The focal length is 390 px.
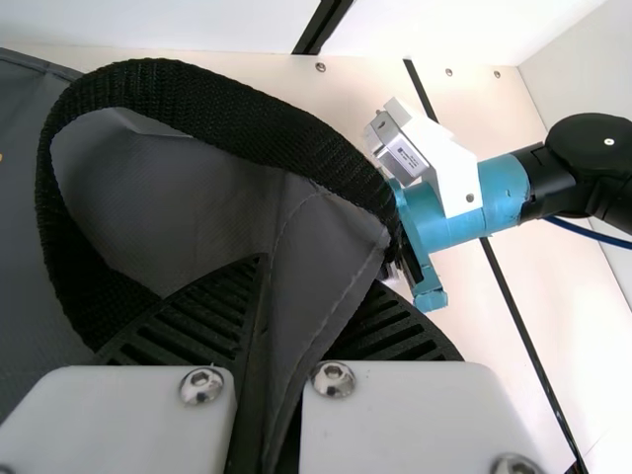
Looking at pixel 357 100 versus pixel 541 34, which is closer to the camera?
pixel 357 100

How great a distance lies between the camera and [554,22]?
62.1 cm

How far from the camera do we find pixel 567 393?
1.710ft

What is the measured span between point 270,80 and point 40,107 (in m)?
0.239

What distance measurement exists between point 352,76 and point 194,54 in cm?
20.7

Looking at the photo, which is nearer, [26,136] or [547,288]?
[26,136]

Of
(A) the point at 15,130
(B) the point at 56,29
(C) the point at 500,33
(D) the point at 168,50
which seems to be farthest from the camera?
(C) the point at 500,33

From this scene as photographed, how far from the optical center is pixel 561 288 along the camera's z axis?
58.8 centimetres

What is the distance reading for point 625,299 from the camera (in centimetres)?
66.6

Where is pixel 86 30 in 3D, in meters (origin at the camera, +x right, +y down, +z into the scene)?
(-0.214, -0.187, 0.354)

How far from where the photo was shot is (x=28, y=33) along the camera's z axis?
1.107ft

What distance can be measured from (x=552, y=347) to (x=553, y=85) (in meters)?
0.466

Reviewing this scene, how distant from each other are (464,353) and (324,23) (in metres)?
0.424

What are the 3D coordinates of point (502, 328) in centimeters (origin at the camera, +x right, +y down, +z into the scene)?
(24.3, 12.7, 49.9)

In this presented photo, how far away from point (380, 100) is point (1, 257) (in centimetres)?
45.0

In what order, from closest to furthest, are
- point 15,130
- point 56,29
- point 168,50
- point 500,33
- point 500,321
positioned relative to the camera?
point 15,130
point 56,29
point 168,50
point 500,321
point 500,33

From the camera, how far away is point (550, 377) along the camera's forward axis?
51.5 centimetres

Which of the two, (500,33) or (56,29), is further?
(500,33)

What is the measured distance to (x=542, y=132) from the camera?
27.86 inches

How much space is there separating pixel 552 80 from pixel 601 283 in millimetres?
370

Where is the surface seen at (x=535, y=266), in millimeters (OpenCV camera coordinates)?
(330, 53, 575)

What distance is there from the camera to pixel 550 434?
48.1cm

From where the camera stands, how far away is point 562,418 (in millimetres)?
501
